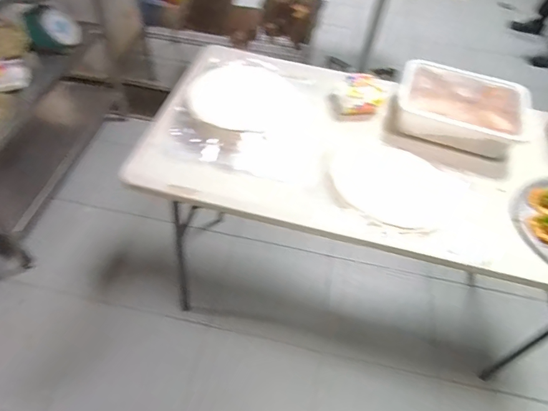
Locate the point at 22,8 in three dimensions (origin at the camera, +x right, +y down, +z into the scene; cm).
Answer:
(-98.3, -77.2, 154.8)

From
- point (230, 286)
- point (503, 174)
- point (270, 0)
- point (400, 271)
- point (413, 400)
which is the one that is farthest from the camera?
point (270, 0)

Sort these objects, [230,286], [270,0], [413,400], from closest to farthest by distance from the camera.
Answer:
[413,400] → [230,286] → [270,0]

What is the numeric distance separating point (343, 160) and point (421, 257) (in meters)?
0.308

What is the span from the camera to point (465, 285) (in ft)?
5.558

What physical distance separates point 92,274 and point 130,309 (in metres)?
0.222

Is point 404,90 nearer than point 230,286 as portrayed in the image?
Yes

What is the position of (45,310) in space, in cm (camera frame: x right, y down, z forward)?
(-86.7, 39.9, 149.8)

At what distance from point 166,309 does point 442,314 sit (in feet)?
3.624

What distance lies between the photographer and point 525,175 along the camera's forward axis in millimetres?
1033

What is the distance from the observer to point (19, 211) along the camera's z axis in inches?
59.85

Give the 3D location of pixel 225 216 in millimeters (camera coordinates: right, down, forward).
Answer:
(-223, 50, 1830)

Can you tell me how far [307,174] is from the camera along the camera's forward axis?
0.941m

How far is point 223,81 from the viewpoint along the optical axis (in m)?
1.086

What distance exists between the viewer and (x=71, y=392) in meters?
1.343

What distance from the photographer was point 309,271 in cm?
163.1

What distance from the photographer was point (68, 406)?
1.314 meters

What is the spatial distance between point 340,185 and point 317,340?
75.8 centimetres

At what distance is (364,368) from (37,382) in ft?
3.733

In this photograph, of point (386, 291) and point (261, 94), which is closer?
point (261, 94)

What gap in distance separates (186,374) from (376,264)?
2.976 ft

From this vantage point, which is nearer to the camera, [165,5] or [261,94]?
[261,94]

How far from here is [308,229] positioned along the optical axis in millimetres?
841
